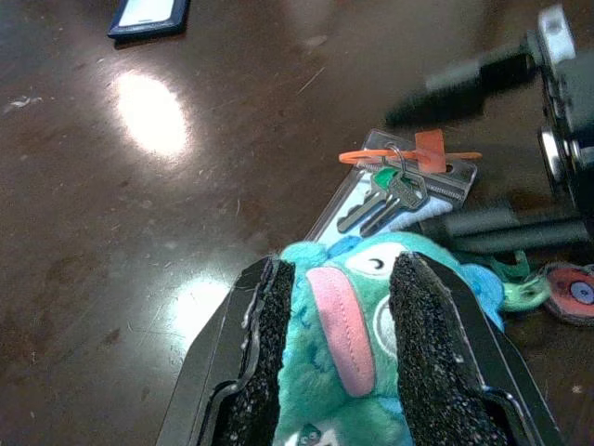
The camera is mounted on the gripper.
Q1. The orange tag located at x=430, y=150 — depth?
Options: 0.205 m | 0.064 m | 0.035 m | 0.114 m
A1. 0.205 m

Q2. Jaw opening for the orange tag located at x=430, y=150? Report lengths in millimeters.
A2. 14 mm

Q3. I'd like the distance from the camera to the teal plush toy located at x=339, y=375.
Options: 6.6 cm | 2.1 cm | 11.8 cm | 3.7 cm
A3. 11.8 cm

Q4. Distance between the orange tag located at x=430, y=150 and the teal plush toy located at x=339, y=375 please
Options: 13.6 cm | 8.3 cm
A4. 13.6 cm

